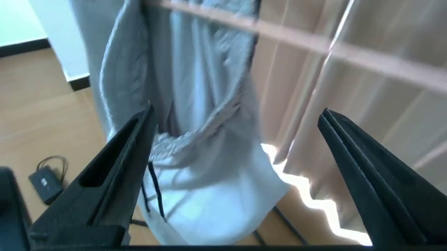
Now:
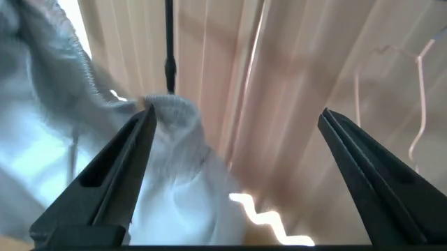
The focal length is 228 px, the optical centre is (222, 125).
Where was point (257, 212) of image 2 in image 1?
[312, 197]
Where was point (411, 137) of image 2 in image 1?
out of view
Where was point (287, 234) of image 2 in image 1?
[341, 226]
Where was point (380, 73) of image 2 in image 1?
out of view
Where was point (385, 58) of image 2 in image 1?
out of view
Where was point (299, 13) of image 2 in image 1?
out of view
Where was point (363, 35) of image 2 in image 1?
out of view
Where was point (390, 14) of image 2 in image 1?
out of view
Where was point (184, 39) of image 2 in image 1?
[264, 8]
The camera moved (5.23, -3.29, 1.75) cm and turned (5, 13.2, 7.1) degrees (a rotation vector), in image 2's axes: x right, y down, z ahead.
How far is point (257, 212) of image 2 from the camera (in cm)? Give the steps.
Match in image 1: (312, 197)
Lens distortion: small
Corrected for the turn = (312, 197) rotated by (-5, -13.2, -7.1) degrees = (266, 206)
Disparity in x = 266 - 257 = 9 px, too small to triangulate
Depth by eye ≈ 115.2 cm
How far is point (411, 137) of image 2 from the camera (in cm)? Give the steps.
Match in image 1: out of view, so can't triangulate
Depth by eye ≈ 60.1 cm
